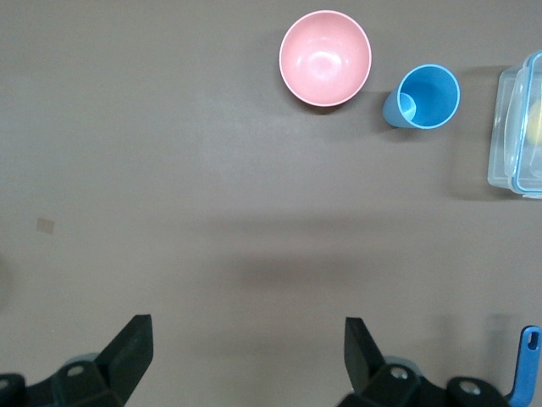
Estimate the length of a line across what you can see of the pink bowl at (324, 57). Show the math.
Physical size ≈ 13.5 cm
Opposite edges: (279, 58), (371, 58)
Size in the image = 371 − 279 = 92 px
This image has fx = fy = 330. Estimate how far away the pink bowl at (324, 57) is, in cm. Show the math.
Depth = focal length × physical size / size in the image = 330 × 13.5 / 92 = 48.4 cm
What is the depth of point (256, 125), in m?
0.545
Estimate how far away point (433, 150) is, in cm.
54.6
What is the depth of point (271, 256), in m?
0.570
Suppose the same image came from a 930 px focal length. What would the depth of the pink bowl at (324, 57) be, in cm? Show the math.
Depth = focal length × physical size / size in the image = 930 × 13.5 / 92 = 136.5 cm
